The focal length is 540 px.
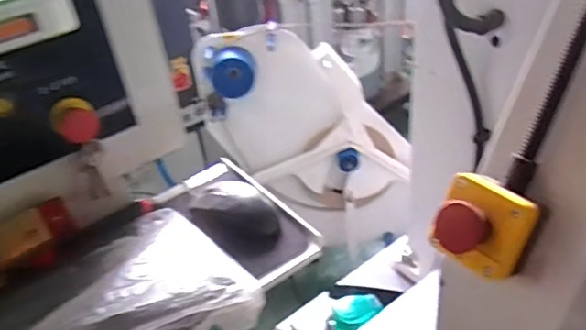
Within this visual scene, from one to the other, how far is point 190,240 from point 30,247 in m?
0.179

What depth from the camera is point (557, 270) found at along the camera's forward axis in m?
0.421

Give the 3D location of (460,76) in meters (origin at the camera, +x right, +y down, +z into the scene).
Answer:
(0.251, -0.133, 0.807)

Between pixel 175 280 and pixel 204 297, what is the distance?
35 mm

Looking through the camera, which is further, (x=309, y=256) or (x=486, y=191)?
(x=309, y=256)

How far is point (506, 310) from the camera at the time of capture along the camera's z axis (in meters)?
0.465

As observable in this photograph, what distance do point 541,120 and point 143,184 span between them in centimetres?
169.9

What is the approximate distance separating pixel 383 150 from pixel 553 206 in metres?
1.222

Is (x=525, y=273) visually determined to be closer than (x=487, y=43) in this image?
Yes

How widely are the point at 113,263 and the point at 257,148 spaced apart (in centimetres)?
114.8

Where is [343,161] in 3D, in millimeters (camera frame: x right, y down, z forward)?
(156, -10, 1652)

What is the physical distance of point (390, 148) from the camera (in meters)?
1.646

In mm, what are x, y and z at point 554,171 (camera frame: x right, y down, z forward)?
(208, 5, 426)

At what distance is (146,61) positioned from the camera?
0.630 m

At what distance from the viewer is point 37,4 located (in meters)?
0.535

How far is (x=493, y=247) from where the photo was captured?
410 millimetres

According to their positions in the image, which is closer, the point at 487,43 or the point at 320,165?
the point at 487,43

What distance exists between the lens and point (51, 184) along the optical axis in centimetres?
59.7

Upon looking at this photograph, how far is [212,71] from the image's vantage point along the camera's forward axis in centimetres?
150.9

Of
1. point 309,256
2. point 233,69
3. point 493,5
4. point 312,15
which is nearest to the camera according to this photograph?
point 309,256

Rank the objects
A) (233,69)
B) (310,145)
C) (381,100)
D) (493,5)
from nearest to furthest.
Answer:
(493,5) < (233,69) < (310,145) < (381,100)

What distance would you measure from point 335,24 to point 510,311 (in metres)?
2.025

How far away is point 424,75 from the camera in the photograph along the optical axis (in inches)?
35.41
